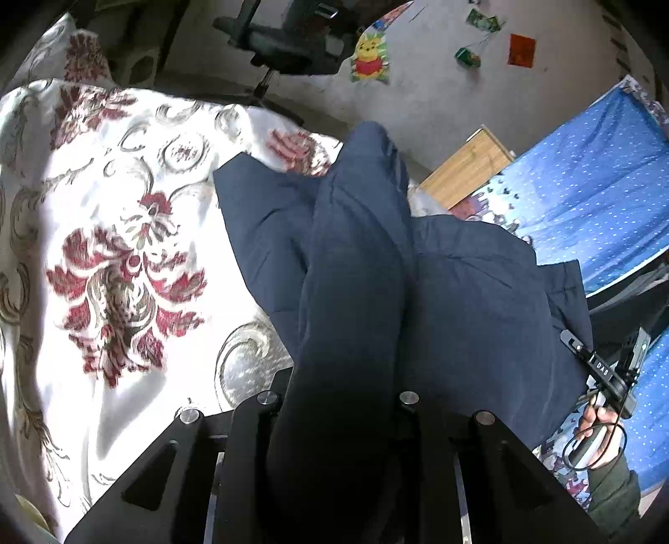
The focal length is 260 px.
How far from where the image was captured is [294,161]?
315mm

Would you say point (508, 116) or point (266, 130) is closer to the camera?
point (266, 130)

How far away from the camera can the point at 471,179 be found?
3.771 feet

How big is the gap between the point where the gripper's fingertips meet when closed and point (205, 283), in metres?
0.119

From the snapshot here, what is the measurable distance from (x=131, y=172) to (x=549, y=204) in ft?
3.900

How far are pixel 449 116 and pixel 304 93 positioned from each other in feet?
3.940

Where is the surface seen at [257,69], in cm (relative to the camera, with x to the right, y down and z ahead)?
(-49.1, -133.3, 114.7)

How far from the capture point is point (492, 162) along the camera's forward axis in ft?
3.430

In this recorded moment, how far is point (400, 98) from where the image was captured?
1521 mm

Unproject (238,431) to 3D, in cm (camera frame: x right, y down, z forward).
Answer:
(-2.8, 4.3, 6.1)

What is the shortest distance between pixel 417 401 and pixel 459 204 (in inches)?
43.14

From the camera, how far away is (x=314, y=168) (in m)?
0.337

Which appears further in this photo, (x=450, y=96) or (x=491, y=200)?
(x=450, y=96)

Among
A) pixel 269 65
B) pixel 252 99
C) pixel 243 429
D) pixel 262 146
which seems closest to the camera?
pixel 243 429

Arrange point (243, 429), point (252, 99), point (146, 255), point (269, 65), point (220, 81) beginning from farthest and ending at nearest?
point (220, 81), point (252, 99), point (269, 65), point (146, 255), point (243, 429)

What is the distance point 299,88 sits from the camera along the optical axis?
1353 mm

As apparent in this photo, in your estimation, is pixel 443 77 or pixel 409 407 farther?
pixel 443 77

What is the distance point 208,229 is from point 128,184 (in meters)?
0.103

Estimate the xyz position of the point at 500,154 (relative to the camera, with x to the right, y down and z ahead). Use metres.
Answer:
(0.854, -0.656, 1.004)

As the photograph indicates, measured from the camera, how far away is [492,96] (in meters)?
1.441

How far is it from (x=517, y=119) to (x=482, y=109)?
0.483 metres

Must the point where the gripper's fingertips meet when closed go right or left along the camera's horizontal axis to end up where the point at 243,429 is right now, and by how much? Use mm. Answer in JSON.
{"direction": "left", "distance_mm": 27}

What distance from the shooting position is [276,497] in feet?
0.150

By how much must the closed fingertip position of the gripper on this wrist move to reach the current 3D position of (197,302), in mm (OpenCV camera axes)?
(-104, -19, 43)

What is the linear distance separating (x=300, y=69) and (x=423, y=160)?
1.769m

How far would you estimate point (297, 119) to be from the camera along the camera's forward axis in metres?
1.161

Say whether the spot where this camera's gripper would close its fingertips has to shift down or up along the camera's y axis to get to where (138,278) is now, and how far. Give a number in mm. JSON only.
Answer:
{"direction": "up", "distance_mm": 37}
